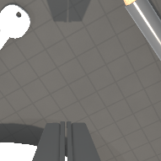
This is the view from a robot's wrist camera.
Operator: Please tell me the depth of the key at pixel x=7, y=29 as seen from the camera.
Robot: 205 millimeters
Operator: distance the marker at pixel x=158, y=37 and the key at pixel x=7, y=29
Robot: 100 millimeters
Operator: Distance of point x=73, y=58 from the lens?
Robot: 219 millimeters
Operator: The marker at pixel x=158, y=37 or point x=142, y=160: which one is farther away from the camera?
Robot: point x=142, y=160
